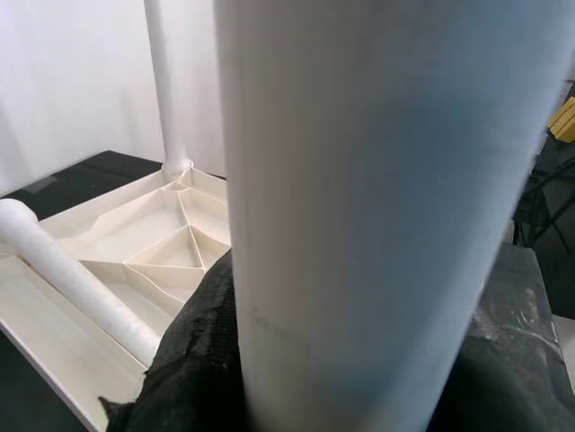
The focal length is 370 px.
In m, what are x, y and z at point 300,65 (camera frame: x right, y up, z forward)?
(0.001, 0.018, 0.045)

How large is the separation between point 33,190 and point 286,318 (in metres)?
0.735

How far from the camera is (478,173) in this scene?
0.161ft

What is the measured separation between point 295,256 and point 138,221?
51.8 cm

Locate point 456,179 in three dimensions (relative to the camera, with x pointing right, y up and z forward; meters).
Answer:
(0.022, 0.004, 0.049)

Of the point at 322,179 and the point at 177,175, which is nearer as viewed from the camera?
the point at 322,179

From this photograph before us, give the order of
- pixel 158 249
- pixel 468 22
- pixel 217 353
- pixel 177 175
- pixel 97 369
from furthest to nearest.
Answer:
pixel 177 175 → pixel 158 249 → pixel 97 369 → pixel 217 353 → pixel 468 22

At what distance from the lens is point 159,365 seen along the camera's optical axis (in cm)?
6.1

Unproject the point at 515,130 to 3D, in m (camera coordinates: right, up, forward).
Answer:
(0.030, 0.011, 0.048)

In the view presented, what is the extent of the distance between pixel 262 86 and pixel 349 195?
18 millimetres

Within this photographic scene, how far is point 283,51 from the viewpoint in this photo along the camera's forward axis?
45 mm

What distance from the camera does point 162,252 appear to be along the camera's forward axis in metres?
0.464

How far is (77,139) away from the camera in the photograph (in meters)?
0.729

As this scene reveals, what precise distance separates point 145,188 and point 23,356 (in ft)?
0.950

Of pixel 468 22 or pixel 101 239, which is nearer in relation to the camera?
pixel 468 22

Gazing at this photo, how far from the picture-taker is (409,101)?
4.4 cm

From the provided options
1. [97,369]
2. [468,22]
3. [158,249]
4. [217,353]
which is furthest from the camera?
[158,249]

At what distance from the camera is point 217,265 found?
8.3 cm

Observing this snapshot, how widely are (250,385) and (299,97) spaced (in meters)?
0.047

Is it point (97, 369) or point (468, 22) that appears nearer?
point (468, 22)

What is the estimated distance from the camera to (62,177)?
682 millimetres

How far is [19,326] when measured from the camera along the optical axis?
35.4cm
